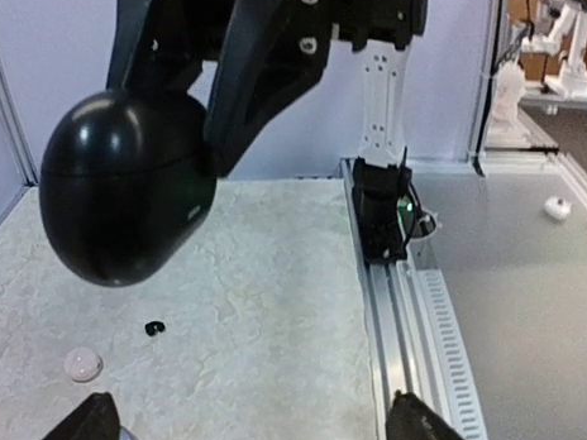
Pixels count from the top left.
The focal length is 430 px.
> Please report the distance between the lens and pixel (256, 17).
10.5 cm
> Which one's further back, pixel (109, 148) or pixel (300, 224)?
pixel (300, 224)
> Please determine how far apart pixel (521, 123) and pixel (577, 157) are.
194.5 cm
